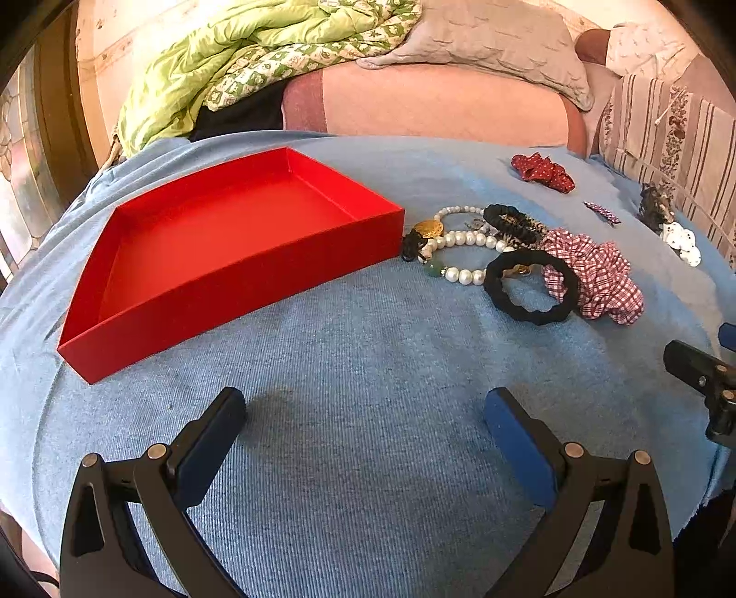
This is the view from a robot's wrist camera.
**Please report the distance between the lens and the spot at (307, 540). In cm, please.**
7

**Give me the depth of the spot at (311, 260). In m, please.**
0.16

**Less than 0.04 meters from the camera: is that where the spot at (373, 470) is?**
Nope.

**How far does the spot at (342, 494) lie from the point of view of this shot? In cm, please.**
9

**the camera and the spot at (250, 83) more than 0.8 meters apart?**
Nope.

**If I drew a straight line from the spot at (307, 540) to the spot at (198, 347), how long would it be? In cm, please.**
11

